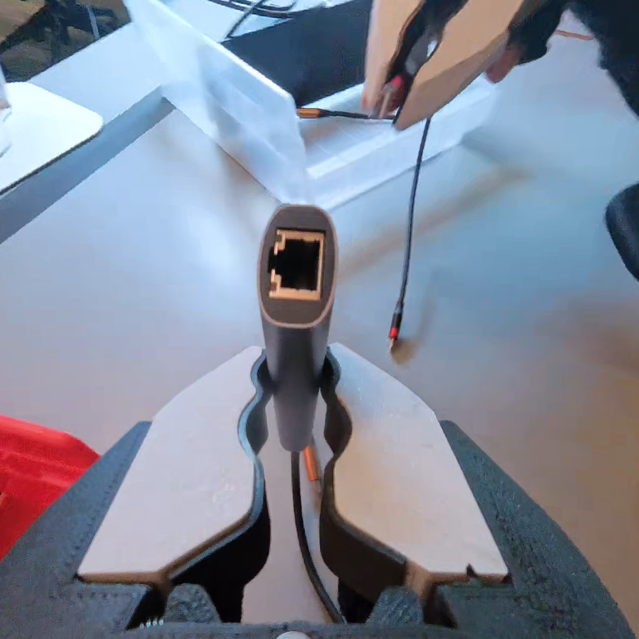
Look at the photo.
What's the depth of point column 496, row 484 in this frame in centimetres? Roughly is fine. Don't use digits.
Eight centimetres.
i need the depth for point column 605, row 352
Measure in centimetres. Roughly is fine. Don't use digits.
Twenty-eight centimetres.
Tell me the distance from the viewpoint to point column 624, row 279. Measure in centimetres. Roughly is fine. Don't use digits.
Thirty-three centimetres.
